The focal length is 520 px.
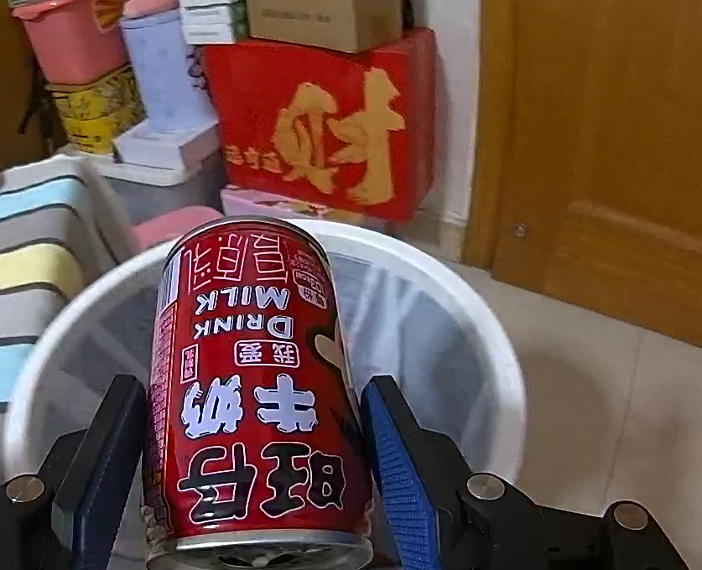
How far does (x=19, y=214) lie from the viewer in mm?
347

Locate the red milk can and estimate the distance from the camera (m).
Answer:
(257, 401), 0.092 m

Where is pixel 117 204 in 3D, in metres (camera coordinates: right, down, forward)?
(-0.224, -0.077, 0.456)

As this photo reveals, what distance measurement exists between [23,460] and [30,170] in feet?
1.077

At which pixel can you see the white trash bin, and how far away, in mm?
(500, 368), 221 mm

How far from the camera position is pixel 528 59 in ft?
2.350

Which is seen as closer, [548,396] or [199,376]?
[199,376]

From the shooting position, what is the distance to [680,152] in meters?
0.671

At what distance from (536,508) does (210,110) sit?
1.002m

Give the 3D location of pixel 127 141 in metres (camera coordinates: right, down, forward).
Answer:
(-0.443, -0.291, 0.939)

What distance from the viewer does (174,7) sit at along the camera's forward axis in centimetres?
80.4

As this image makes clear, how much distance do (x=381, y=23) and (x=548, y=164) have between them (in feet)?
1.175

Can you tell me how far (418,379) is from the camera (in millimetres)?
303

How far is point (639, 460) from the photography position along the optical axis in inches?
27.29

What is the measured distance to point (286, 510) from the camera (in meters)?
0.081

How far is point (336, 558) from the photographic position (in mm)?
93

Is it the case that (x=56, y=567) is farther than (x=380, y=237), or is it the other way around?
(x=380, y=237)

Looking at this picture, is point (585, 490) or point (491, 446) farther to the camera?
point (585, 490)

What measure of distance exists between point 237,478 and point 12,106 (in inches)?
46.89
